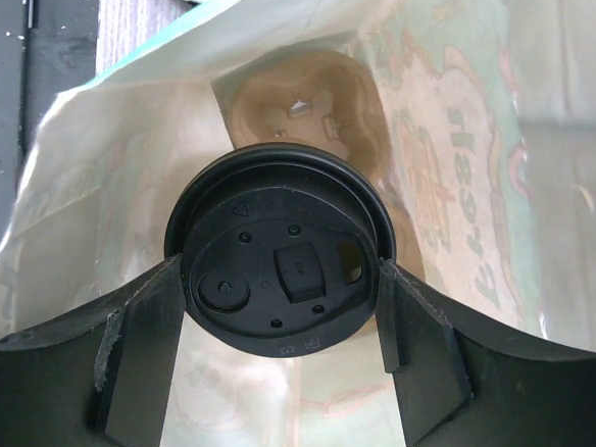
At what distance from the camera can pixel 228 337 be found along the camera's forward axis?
15.3cm

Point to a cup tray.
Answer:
[305, 105]

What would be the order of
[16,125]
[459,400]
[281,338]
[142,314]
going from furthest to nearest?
[16,125]
[281,338]
[142,314]
[459,400]

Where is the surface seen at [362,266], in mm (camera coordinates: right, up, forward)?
(23, -15, 143)

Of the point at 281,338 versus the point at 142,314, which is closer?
the point at 142,314

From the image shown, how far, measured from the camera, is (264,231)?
136mm

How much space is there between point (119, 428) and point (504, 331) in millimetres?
87

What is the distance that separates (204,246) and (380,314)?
2.71 inches

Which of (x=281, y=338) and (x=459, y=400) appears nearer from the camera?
(x=459, y=400)

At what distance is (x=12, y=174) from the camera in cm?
25.2

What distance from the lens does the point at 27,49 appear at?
25.4cm

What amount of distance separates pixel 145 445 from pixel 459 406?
0.262 ft

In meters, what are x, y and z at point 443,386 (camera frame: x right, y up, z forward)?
(0.032, -0.036, 0.089)

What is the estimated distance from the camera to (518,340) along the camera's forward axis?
0.253 feet

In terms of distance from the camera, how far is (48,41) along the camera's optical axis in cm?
26.3

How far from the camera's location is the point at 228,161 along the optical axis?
0.455 feet

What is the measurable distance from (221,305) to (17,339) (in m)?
0.081

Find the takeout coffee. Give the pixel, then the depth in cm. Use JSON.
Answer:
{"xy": [281, 246], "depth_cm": 13.9}

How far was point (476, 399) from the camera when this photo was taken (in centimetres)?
7.4
